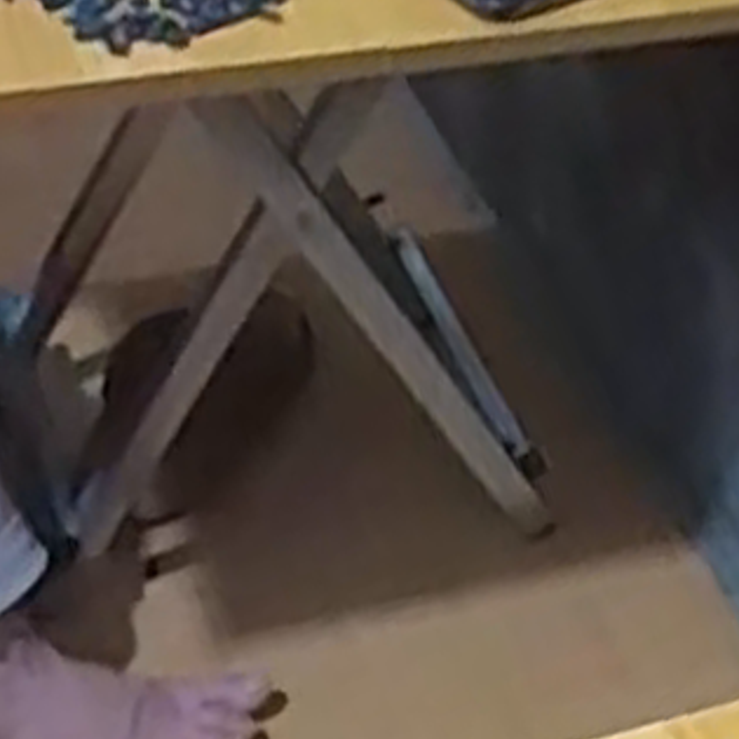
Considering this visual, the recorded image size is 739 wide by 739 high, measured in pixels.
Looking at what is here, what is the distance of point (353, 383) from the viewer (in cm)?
137.7

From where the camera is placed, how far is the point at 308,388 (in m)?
1.370

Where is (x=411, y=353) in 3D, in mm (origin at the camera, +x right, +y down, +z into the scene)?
(26, -10, 1074)

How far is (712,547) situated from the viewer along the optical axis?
124.0 cm

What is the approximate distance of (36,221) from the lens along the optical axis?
1.284m

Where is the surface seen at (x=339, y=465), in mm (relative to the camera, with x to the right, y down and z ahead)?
(-22, 72, 1332)

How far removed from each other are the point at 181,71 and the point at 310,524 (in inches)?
21.69

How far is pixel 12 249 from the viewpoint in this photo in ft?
4.318

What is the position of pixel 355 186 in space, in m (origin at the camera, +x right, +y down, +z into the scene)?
(-0.011, -0.162, 1.588)

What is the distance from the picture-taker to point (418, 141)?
1.560m

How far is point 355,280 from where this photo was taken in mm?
1057

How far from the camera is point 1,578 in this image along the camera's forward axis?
1049 millimetres

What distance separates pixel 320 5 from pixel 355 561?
0.541 metres

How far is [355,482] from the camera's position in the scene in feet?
4.348

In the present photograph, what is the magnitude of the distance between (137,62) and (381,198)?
820 millimetres
